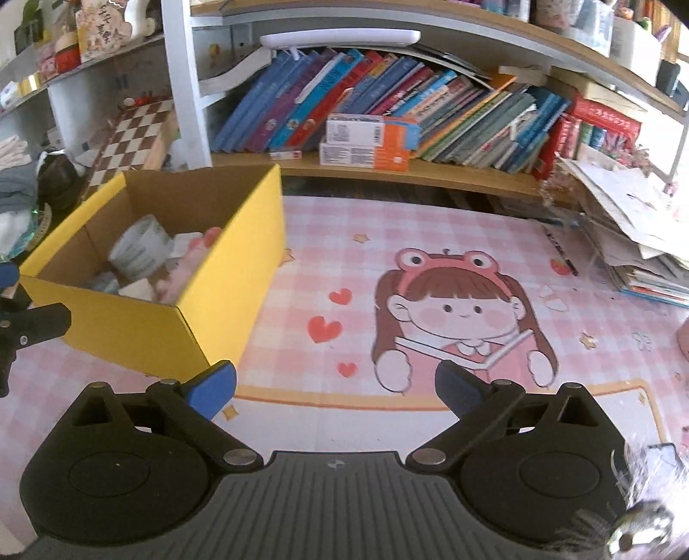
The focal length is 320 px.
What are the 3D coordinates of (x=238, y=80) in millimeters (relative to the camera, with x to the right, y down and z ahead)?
(-148, -324, 416)

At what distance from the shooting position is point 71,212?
42.7 cm

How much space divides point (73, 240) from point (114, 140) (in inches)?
11.46

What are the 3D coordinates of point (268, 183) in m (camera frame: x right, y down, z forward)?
(-0.064, -0.103, 0.306)

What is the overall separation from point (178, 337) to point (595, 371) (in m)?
0.415

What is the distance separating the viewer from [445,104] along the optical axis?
458 millimetres

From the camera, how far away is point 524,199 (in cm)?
47.7

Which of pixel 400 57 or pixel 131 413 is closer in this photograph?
pixel 131 413

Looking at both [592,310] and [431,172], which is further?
[431,172]

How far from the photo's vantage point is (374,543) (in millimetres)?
35

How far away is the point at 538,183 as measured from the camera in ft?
1.646

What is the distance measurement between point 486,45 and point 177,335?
2.381 feet

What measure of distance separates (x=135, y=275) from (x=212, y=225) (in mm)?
121

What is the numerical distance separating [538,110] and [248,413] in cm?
63.4

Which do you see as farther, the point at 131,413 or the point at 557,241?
the point at 557,241

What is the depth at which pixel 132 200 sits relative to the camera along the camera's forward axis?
381 mm

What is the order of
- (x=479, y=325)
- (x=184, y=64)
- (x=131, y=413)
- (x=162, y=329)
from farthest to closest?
(x=184, y=64), (x=479, y=325), (x=162, y=329), (x=131, y=413)

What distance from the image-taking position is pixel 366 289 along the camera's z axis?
1.171ft

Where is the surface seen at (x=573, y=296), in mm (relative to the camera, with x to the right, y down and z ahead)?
(329, 13, 349)

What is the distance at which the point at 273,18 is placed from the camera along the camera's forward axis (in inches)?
15.82

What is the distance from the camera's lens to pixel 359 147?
47.2 cm

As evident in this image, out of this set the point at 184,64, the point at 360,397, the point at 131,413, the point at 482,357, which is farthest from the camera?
the point at 184,64

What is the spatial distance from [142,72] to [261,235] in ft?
2.371
